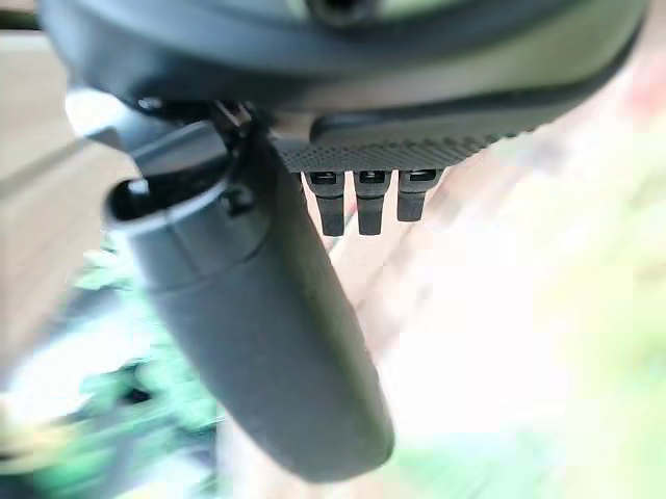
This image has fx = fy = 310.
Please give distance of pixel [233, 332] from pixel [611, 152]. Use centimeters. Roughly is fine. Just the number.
25
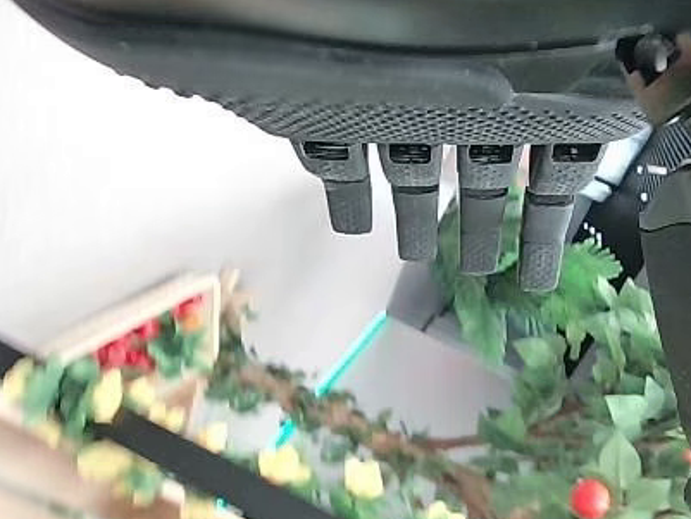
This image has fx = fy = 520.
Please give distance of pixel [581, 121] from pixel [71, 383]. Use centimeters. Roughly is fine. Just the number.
46
